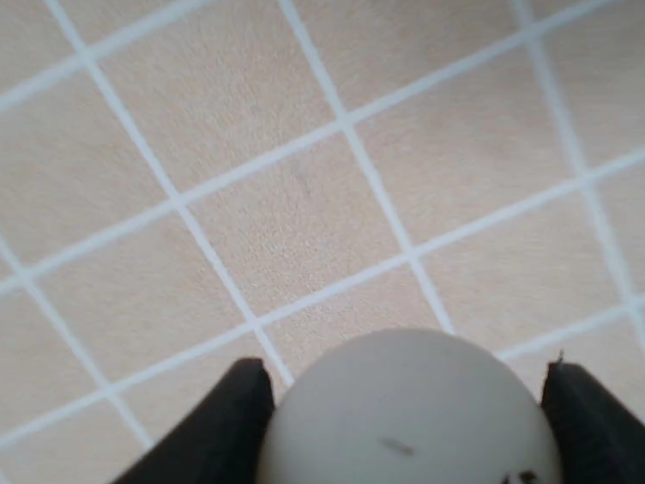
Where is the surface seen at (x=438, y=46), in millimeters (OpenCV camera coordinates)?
(29, -48, 189)

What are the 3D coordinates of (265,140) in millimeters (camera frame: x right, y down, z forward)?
(-15, -26, 203)

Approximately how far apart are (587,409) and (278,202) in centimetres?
12.7

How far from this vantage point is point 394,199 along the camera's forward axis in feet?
0.678

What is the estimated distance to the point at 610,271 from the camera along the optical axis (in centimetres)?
21.0

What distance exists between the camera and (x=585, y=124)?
7.62 inches

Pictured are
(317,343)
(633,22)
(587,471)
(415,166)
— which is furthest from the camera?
(317,343)

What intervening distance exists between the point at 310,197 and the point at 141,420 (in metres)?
0.090

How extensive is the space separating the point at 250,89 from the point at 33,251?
0.077m

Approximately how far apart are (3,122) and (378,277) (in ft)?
0.346

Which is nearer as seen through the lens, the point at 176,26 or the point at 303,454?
the point at 303,454

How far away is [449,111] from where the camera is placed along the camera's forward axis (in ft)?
0.641

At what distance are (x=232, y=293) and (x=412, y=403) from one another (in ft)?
0.427

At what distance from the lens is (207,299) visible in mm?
224

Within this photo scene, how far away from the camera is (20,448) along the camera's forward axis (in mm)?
249

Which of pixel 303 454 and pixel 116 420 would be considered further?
pixel 116 420

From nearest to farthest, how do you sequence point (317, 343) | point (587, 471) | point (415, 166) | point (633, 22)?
1. point (587, 471)
2. point (633, 22)
3. point (415, 166)
4. point (317, 343)

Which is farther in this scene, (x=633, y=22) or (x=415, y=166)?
(x=415, y=166)

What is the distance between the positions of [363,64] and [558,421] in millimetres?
115

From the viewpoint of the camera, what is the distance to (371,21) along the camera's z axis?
0.614ft

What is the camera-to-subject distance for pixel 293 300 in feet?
0.726

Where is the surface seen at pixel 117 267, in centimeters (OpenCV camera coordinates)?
(-5.6, 0.7, 22.1)

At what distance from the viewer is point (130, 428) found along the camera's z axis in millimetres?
243
